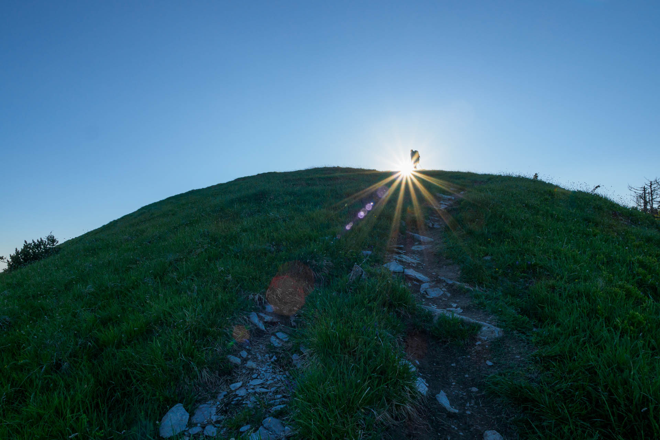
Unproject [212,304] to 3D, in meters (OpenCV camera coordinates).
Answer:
(-1.73, 1.25, 4.35)

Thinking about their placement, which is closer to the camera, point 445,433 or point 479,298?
point 445,433

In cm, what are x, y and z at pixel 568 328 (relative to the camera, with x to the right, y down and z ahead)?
(293, 133, 361)

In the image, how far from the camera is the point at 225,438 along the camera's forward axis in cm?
268

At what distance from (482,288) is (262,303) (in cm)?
400

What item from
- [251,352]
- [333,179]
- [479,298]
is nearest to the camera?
[251,352]

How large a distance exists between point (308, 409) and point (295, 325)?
1.90 m

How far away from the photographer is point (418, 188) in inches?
613

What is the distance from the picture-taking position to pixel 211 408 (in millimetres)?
3064

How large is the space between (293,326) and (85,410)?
8.02 feet

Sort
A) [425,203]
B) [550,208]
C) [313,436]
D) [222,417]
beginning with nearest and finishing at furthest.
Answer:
[313,436]
[222,417]
[550,208]
[425,203]

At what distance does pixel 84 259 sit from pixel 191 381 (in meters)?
8.48

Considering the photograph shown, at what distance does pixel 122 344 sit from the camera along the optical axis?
3.72 metres

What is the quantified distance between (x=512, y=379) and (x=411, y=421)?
119cm

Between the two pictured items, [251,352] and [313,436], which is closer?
[313,436]

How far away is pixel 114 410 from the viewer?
2922mm

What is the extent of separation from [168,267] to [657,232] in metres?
12.4

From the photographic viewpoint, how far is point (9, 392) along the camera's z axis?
9.87ft

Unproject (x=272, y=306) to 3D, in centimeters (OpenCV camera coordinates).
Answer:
(-94, 143, 485)

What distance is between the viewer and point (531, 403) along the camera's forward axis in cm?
277

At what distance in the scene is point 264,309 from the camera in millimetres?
4793

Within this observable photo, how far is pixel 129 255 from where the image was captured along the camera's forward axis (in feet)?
26.2

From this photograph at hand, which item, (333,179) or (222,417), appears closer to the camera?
(222,417)
